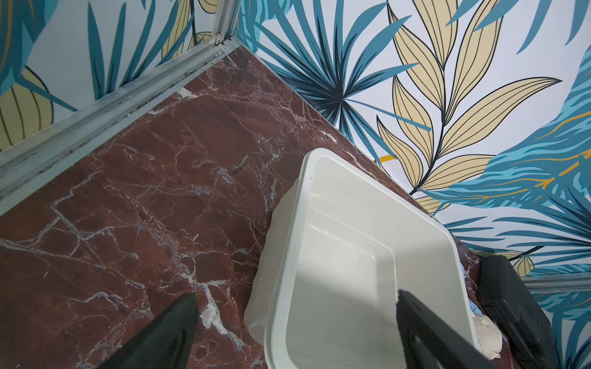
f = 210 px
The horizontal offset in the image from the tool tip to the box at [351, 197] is 8.4 cm to the right.
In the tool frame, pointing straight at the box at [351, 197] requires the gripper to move down.
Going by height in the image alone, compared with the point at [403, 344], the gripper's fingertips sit higher.
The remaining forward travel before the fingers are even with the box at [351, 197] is 20.1 cm.
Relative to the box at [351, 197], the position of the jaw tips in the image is lower.
